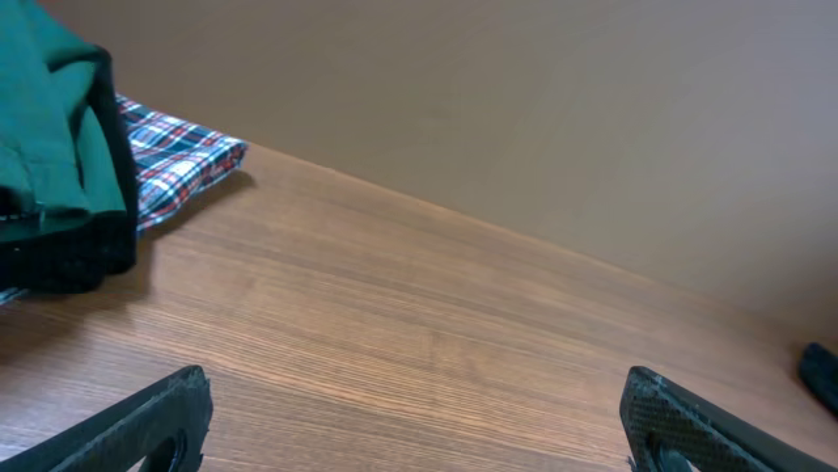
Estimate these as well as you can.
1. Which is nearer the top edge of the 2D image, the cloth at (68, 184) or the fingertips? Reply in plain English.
The cloth at (68, 184) is nearer the top of the 2D image than the fingertips.
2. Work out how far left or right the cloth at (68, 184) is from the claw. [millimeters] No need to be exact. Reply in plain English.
213 mm left or so.
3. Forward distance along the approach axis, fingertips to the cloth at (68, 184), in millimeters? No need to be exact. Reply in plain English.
Approx. 172 mm.
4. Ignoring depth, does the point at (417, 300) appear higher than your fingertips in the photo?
Yes.
